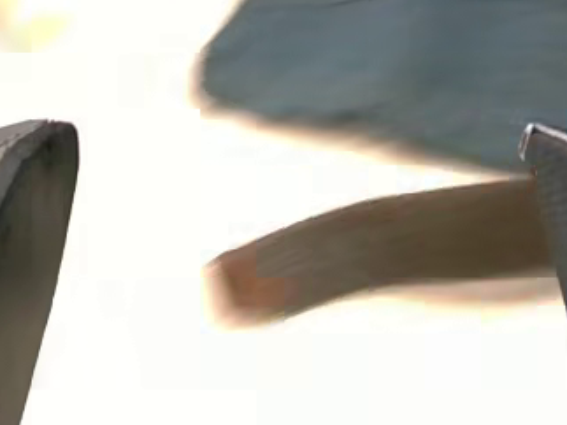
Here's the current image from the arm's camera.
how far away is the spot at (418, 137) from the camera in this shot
286 millimeters
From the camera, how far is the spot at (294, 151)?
346 millimeters
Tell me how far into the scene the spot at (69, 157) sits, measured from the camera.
92 millimeters
